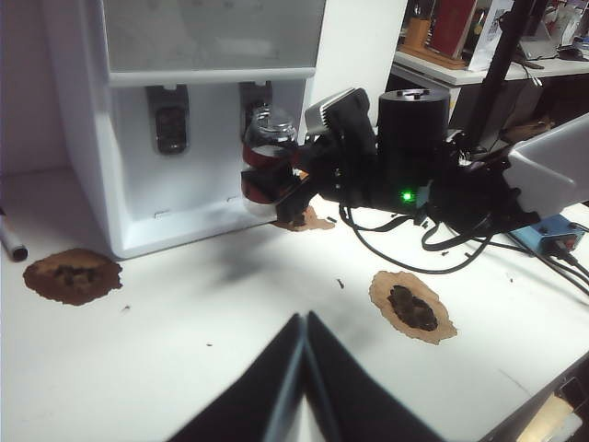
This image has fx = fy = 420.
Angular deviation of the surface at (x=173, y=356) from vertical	90°
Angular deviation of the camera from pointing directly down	55°
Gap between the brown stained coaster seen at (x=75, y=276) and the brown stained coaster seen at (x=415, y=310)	294 mm
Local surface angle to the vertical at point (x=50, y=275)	89°
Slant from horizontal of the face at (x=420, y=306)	0°
